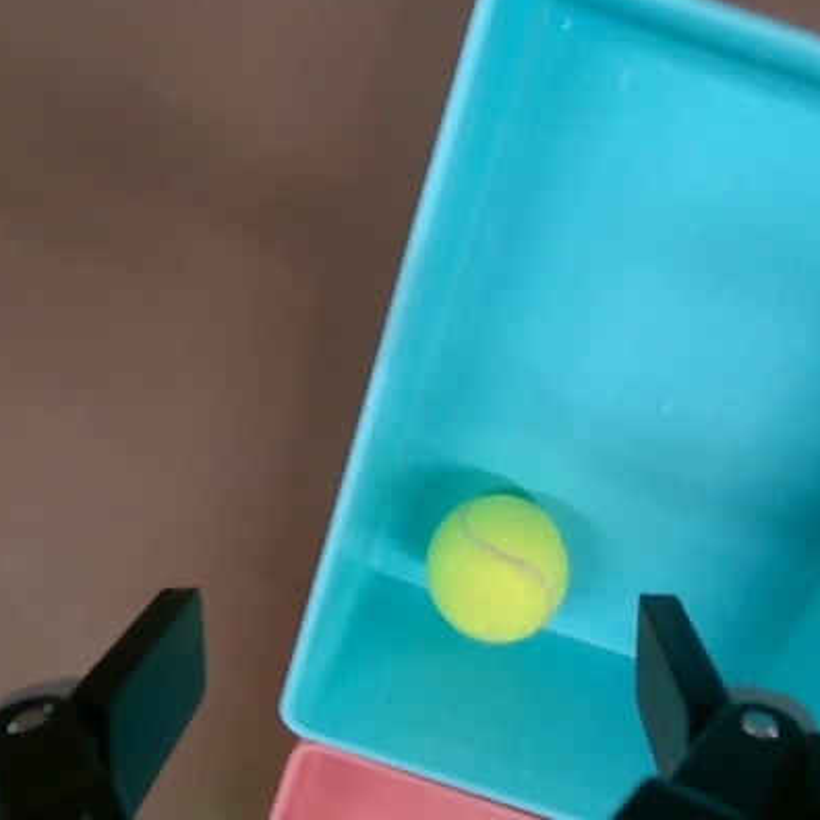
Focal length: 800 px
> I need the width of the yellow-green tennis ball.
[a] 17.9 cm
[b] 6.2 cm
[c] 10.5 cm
b
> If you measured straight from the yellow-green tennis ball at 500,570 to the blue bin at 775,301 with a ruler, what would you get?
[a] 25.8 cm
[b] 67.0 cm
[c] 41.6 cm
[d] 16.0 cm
d
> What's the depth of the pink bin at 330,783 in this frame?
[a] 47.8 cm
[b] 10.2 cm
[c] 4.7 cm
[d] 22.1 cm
a
